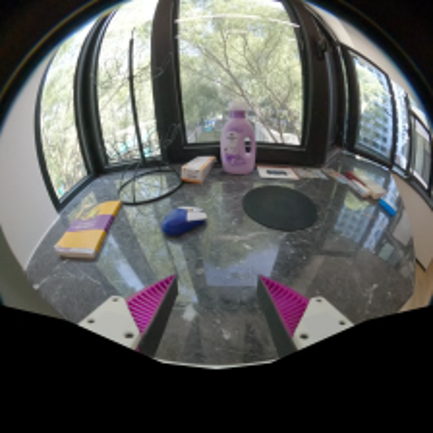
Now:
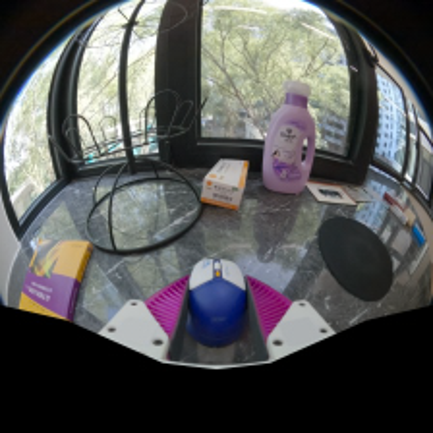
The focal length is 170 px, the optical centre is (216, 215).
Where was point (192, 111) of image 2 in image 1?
[176, 129]
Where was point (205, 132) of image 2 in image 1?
[190, 139]
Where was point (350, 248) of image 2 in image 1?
[269, 201]
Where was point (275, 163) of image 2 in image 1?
[226, 155]
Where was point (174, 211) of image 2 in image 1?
[167, 186]
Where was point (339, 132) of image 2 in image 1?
[292, 126]
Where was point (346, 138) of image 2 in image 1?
[301, 130]
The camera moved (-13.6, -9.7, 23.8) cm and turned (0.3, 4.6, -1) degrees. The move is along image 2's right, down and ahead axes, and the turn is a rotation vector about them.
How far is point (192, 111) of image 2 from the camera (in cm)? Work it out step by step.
Match in image 1: (176, 129)
Lens distortion: too large to triangulate
Estimated depth ≈ 36.4 cm
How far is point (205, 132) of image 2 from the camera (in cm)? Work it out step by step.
Match in image 1: (190, 139)
Lens distortion: too large to triangulate
Estimated depth ≈ 45.3 cm
